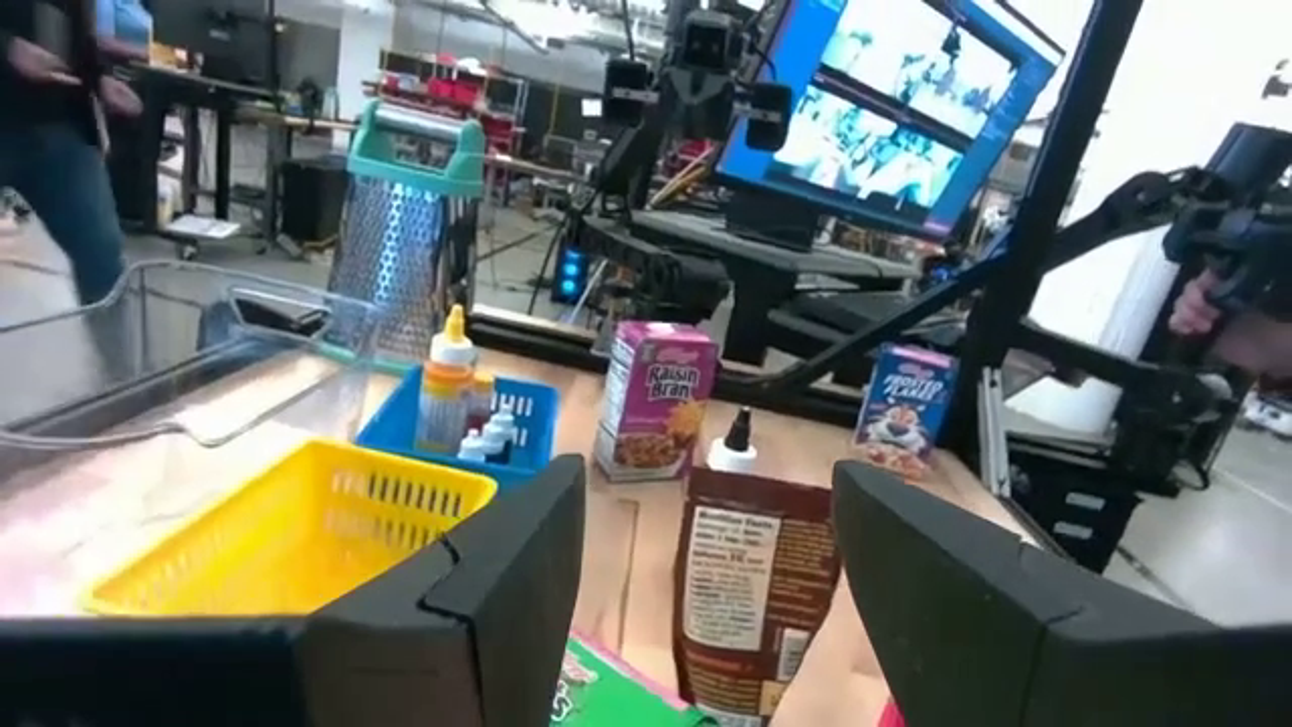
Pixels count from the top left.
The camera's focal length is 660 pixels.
Query: I'd like to know the width of the purple Raisin Bran carton. [centimetres] No need to be exact. Write numbers in words.
Result: nine centimetres
Query: depth from camera for the brown pouch
[centimetres] No need to be exact. Write numbers in words.
Result: thirty centimetres
Query: between the yellow basket and the purple Raisin Bran carton which is further from camera
Result: the purple Raisin Bran carton
